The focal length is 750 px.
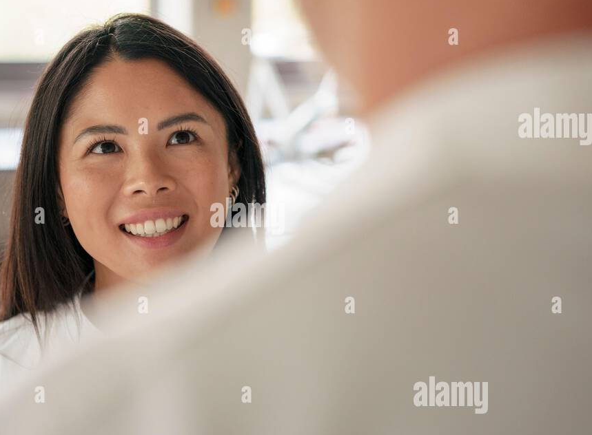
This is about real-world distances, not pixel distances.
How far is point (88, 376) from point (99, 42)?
706 millimetres

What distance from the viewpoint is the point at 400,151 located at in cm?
22

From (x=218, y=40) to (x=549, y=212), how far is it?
8.43ft

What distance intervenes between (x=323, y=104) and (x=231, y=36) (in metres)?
0.71

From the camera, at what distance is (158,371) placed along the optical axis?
0.22 meters

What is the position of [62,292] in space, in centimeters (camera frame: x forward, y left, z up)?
(93, 30, -10)

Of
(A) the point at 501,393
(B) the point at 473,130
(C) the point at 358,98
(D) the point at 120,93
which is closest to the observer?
(B) the point at 473,130

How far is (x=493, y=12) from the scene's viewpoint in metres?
0.29

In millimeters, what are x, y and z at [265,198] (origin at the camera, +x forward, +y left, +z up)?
(985, 40, 25)

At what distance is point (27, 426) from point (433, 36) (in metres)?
0.20

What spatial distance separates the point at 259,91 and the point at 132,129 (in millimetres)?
2856

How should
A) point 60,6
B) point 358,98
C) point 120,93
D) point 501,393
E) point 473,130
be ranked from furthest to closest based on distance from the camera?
1. point 60,6
2. point 120,93
3. point 358,98
4. point 501,393
5. point 473,130

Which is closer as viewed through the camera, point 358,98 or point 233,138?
point 358,98

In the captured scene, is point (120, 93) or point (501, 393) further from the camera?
point (120, 93)

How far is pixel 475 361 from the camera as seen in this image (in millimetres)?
252

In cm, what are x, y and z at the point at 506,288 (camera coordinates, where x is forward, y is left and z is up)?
(24, -6, -2)

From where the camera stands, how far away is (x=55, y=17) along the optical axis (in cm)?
321

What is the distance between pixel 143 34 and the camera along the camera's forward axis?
2.81ft

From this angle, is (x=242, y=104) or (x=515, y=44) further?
(x=242, y=104)

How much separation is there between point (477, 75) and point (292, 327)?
3.7 inches

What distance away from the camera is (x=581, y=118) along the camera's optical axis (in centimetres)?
23

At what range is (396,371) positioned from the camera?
24 centimetres

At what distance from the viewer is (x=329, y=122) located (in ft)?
10.5
